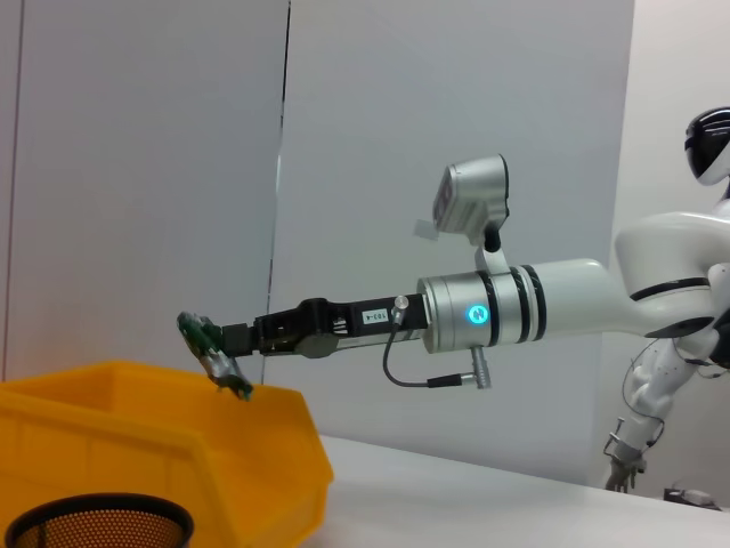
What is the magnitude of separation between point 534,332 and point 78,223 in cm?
37.2

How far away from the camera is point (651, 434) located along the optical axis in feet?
6.214

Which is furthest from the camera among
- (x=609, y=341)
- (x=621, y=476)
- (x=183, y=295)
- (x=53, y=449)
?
(x=609, y=341)

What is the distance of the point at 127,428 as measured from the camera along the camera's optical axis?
17.62 inches

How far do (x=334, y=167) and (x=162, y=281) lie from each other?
0.275m

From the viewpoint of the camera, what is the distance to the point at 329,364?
866mm

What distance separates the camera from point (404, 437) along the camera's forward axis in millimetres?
840

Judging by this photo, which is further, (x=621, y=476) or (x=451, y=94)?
(x=621, y=476)

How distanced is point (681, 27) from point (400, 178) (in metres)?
1.824

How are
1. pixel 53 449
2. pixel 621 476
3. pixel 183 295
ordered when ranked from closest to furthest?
pixel 53 449, pixel 183 295, pixel 621 476

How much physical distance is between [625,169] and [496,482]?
1.811 metres

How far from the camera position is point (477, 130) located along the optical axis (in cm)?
79.1

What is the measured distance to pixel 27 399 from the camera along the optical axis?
47.4 cm

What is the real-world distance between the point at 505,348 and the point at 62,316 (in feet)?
1.550

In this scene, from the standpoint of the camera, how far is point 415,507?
65.4cm

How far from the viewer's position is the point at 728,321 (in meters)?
1.715

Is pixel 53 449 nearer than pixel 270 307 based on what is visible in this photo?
Yes

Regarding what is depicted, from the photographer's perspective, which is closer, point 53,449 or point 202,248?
point 53,449

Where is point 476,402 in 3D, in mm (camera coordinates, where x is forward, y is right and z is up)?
(809, 138, -146)

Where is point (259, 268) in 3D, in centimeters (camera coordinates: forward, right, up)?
(85.5, -12.1, 1.0)

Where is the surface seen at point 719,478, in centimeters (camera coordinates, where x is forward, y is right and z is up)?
(232.6, 120.0, -67.0)

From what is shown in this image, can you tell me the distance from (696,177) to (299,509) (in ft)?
5.752

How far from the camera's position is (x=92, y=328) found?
1.926 ft
